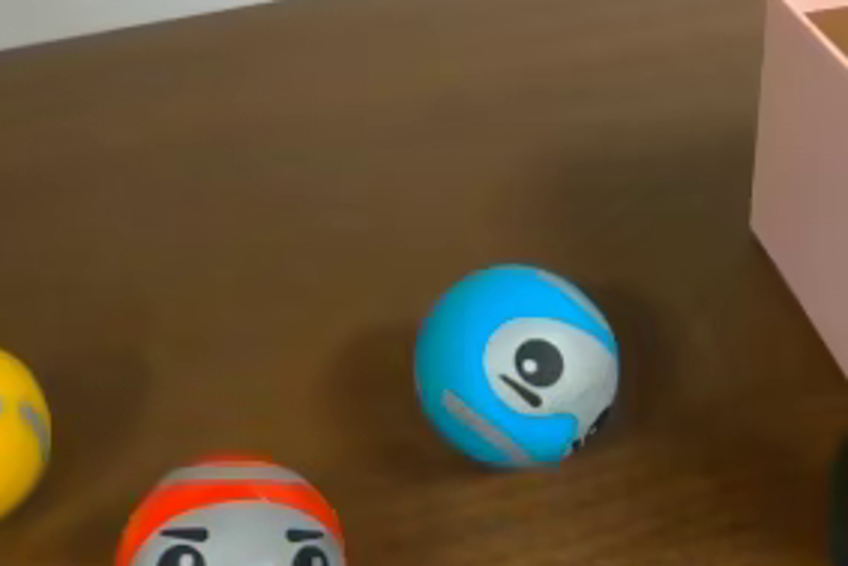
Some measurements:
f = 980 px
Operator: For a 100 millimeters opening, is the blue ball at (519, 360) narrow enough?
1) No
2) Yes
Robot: 2
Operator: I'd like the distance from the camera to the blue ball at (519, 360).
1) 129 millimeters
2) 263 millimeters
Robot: 2
